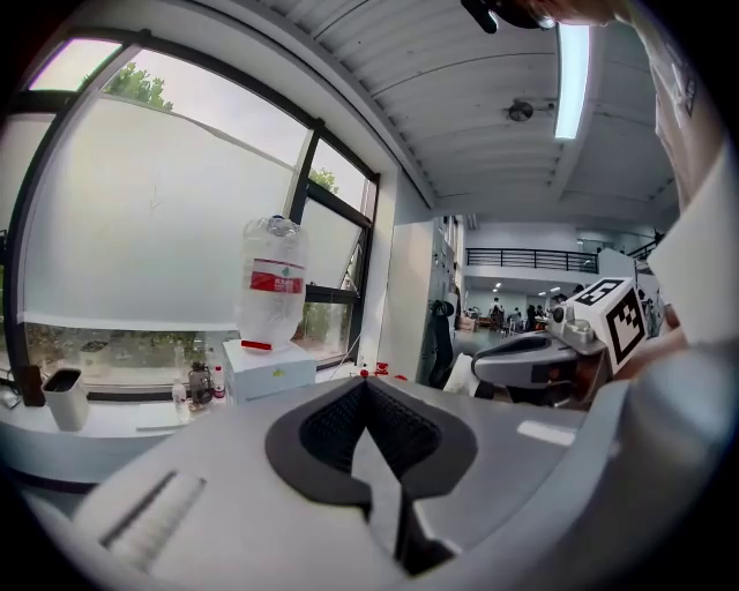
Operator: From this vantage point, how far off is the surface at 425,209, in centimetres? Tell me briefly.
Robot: The depth of the surface at 425,209 is 255 cm.
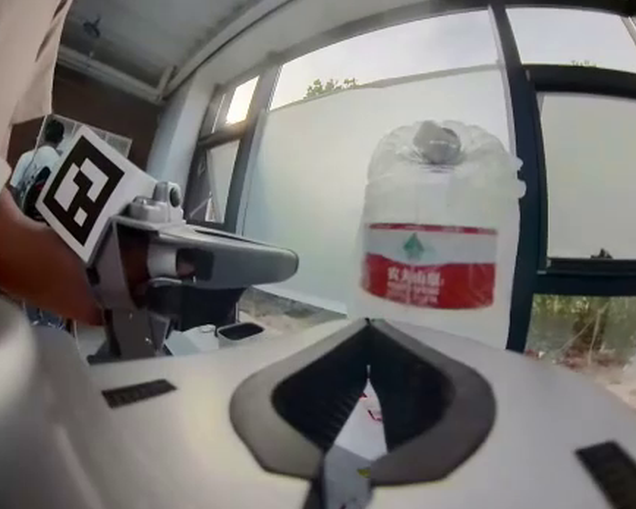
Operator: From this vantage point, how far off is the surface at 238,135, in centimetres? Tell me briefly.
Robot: The depth of the surface at 238,135 is 166 cm.
